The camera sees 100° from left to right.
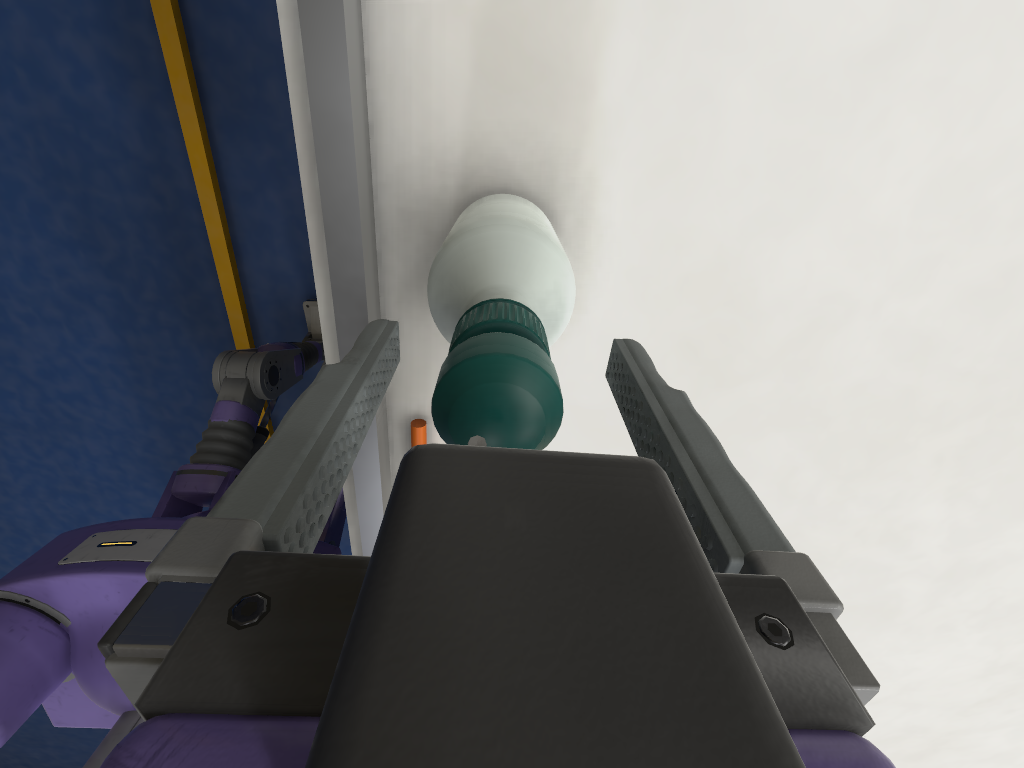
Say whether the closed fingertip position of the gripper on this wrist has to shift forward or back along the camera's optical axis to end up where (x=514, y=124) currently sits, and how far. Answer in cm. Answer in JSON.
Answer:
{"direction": "forward", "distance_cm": 6.9}

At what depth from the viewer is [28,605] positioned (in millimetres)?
513

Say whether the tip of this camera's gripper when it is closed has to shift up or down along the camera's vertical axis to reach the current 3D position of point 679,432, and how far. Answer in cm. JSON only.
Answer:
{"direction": "down", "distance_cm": 2.6}

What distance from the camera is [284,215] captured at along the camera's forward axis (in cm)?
109.6

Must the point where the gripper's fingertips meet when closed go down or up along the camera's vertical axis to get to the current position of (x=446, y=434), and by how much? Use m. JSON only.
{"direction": "down", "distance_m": 0.026}

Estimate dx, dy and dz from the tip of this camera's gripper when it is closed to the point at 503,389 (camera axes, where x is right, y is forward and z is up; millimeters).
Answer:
(0, -68, -15)

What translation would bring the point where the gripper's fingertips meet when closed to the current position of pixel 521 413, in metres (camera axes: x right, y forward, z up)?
(0.005, -0.067, -0.020)

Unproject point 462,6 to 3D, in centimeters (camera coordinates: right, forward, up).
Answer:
(-2.4, 21.3, 18.5)

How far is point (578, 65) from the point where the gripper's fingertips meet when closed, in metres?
0.166

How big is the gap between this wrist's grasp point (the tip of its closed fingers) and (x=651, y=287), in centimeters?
15.7

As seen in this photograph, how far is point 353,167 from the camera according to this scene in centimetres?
22.2

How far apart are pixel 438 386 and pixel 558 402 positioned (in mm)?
30

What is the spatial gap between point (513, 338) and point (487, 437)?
0.026 m

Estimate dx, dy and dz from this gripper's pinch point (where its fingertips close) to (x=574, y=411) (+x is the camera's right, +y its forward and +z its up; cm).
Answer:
(5.0, 16.3, -3.5)

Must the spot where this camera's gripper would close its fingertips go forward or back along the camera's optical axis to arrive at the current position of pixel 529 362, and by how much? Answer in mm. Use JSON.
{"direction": "back", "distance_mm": 65}

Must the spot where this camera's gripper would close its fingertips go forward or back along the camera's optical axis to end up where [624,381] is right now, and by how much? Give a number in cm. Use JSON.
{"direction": "back", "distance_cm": 1.9}

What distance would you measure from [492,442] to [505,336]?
0.028 m

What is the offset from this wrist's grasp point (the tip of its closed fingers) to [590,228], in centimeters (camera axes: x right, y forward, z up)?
(5.0, 9.7, 8.2)

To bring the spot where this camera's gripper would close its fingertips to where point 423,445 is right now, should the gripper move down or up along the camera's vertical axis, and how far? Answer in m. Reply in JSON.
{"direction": "down", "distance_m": 0.021}

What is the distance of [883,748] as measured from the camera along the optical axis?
0.624 m
